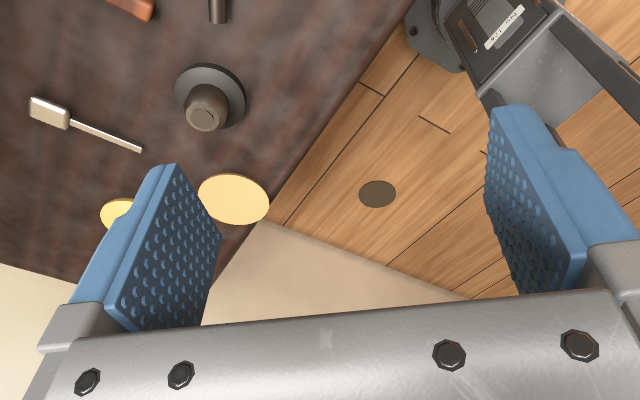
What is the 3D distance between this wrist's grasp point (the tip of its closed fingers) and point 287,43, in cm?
28.3

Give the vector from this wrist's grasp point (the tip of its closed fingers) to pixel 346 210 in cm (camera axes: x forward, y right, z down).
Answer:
(141.6, 9.8, 4.7)

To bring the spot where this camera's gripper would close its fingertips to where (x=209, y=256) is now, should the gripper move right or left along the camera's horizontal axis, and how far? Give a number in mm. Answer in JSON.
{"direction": "left", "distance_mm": 43}

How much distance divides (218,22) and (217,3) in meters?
0.02

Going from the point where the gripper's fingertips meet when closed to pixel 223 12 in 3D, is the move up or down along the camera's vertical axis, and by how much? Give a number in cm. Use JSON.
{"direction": "up", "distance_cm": 15.6}

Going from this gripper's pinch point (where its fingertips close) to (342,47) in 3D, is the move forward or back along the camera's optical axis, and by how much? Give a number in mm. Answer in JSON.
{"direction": "forward", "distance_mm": 244}

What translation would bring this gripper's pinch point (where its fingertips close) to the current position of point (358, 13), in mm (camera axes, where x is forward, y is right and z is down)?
(222, 29, -160)

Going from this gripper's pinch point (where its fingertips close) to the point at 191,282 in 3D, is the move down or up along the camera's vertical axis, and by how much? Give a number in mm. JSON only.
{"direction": "down", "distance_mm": 31}

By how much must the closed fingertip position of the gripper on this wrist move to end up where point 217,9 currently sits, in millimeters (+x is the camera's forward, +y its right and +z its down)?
(207, -93, -156)

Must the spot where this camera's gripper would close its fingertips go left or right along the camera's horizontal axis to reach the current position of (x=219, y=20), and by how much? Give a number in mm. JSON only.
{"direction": "left", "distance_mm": 93}

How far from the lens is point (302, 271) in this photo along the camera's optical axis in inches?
60.23

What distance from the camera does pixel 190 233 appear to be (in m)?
0.13

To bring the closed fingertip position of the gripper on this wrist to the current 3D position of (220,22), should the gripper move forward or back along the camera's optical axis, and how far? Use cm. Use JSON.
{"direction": "forward", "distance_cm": 21.6}

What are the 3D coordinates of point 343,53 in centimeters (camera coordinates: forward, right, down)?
(37.9, 2.2, -14.0)

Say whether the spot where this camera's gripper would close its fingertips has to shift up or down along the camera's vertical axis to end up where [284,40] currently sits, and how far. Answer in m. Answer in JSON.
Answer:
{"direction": "up", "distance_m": 0.143}

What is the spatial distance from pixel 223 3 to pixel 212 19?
0.056 ft

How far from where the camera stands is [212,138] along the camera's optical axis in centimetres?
45.4

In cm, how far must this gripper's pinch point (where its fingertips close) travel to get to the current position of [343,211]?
142.4

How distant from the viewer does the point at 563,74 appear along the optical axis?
642mm

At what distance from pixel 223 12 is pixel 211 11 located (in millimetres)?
10
